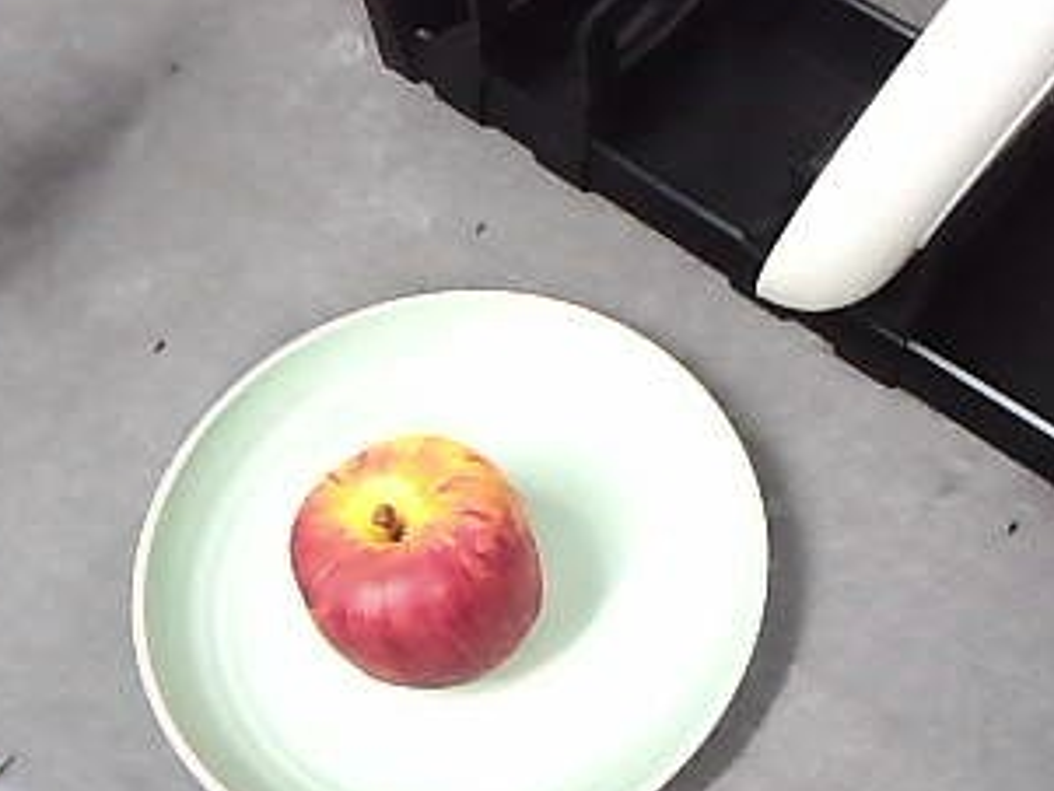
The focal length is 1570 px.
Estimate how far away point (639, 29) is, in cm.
54.2
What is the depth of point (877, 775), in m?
0.477
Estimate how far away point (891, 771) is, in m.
0.477
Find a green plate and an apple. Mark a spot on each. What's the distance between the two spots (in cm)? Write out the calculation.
Green plate: at (488, 775), depth ≈ 48.3 cm
Apple: at (411, 540), depth ≈ 44.6 cm
Difference across the image ≈ 7.3 cm
Depth difference = 48.3 − 44.6 = 3.7 cm
Straight-line distance = √(difference across the image² + depth difference²) = √(7.3² + 3.7²) = 8.2 cm
